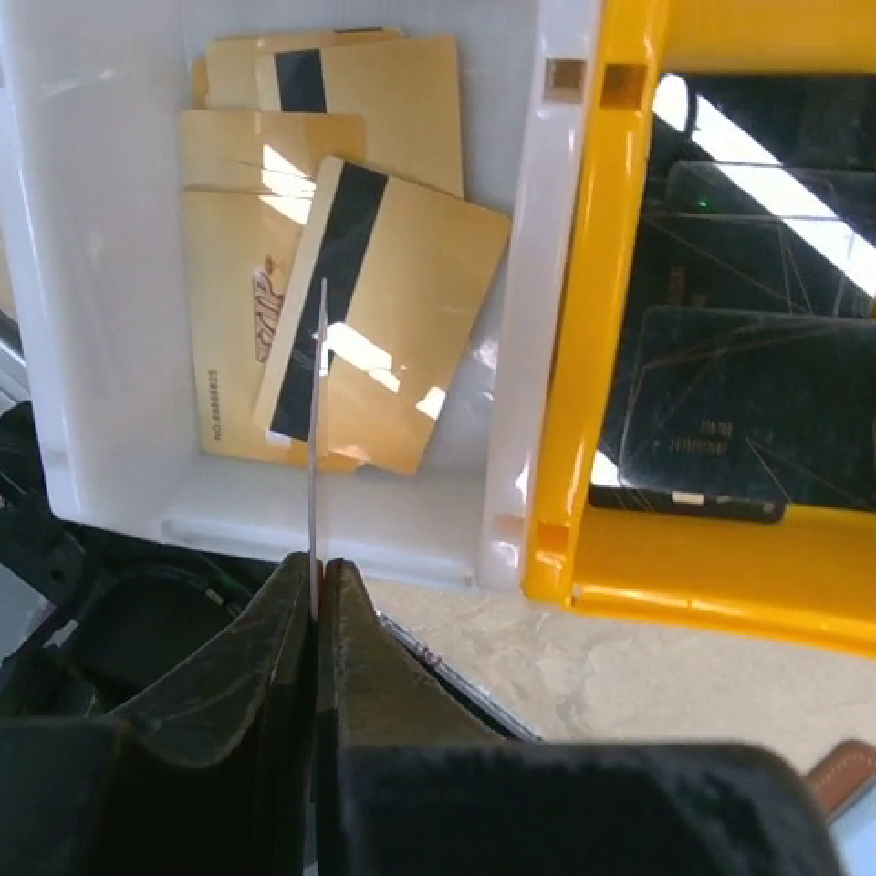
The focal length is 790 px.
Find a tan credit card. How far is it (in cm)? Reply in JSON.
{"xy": [402, 245], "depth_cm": 21.8}
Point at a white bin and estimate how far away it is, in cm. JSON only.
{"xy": [81, 62], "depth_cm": 17.4}
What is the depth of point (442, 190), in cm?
21.2
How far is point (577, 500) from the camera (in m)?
0.164
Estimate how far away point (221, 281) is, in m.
0.235
